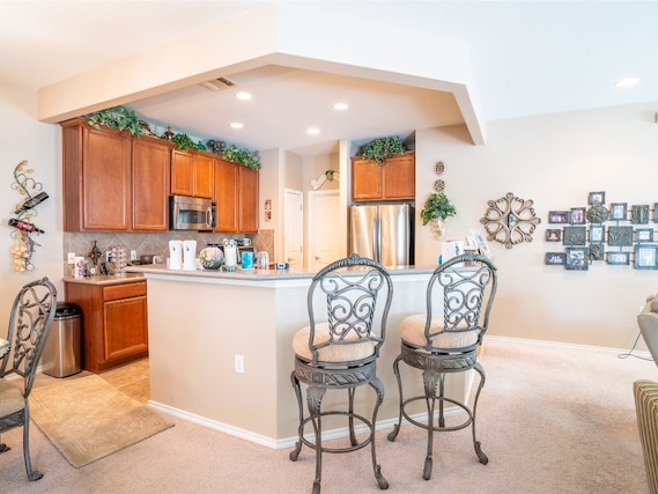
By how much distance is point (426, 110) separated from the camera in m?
3.89

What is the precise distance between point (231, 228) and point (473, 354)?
4.09 metres

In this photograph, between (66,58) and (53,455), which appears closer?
(53,455)

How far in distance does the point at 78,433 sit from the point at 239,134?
379cm

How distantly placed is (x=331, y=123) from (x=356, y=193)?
1.18 metres

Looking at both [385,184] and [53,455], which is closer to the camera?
[53,455]

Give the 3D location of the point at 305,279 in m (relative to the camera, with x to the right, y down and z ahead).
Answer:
(-0.15, 0.20, 2.17)

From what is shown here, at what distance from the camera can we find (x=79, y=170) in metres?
3.40

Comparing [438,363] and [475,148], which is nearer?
[438,363]

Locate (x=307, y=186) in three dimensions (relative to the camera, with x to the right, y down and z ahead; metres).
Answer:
(-0.39, -1.07, 6.14)

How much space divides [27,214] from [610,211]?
20.2ft

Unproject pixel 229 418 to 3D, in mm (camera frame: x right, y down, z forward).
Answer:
(-678, 1163, 2348)

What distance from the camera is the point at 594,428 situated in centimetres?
242

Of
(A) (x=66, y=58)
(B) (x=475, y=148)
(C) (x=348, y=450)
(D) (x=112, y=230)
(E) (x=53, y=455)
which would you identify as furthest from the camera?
(B) (x=475, y=148)

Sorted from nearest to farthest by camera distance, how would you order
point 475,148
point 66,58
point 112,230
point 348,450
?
point 348,450, point 66,58, point 112,230, point 475,148

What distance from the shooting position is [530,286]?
431cm

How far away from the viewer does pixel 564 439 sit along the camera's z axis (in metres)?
2.30

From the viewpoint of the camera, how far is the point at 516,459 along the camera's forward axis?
6.85ft

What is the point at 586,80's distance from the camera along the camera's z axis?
10.8 ft

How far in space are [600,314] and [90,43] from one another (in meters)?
5.62

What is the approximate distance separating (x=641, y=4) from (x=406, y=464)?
318cm

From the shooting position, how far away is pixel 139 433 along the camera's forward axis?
7.60 feet

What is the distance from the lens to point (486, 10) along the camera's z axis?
2.19m
